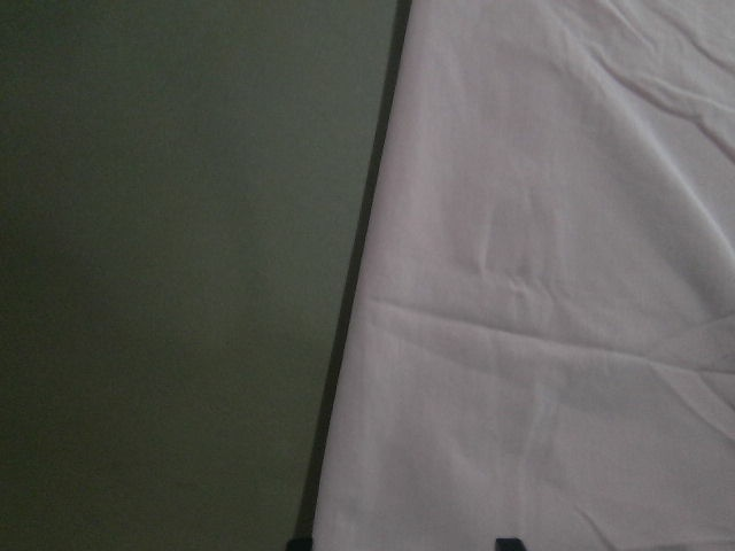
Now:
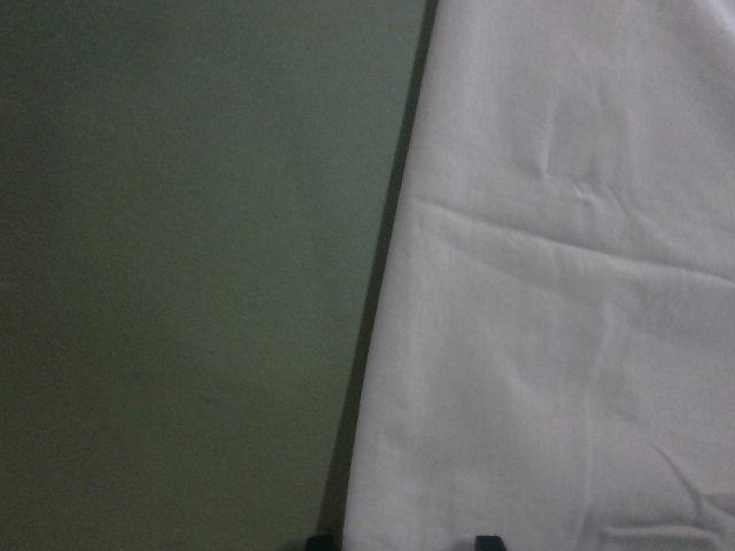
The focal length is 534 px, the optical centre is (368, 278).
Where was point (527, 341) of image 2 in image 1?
[468, 420]
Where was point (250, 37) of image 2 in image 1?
[222, 157]
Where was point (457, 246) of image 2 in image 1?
[406, 338]
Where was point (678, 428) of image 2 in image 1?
[600, 491]
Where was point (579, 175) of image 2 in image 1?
[513, 270]
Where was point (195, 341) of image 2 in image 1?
[170, 435]
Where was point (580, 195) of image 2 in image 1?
[514, 288]
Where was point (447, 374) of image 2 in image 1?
[397, 454]
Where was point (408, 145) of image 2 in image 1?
[362, 249]
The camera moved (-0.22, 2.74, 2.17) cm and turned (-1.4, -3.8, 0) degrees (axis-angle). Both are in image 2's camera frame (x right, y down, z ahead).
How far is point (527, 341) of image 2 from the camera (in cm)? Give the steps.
Same point in image 1: (468, 420)
Lens distortion: small
Corrected for the turn = (468, 420) rotated by (1.4, 3.8, 0) degrees = (504, 408)
Shift in y = 408 - 341 = 67 px
Pixels from centre = 408 - 278 = 130 px
Depth = (focal length × move down - pixels from centre × move ahead) / shift = (534 × 2.74 - 130 × 2.17) / 67 = (1463.16 - 282.1) / 67 = 1181.06 / 67 = 17.6 cm
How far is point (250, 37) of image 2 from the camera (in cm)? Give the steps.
Same point in image 1: (222, 157)
Lens distortion: small
Corrected for the turn = (222, 157) rotated by (1.4, 3.8, 0) degrees = (259, 145)
Shift in y = 145 - 37 = 108 px
Pixels from centre = 145 - 278 = -133 px
Depth = (focal length × move down - pixels from centre × move ahead) / shift = (534 × 2.74 - (-133) × 2.17) / 108 = (1463.16 - (-288.61)) / 108 = 1751.77 / 108 = 16.2 cm
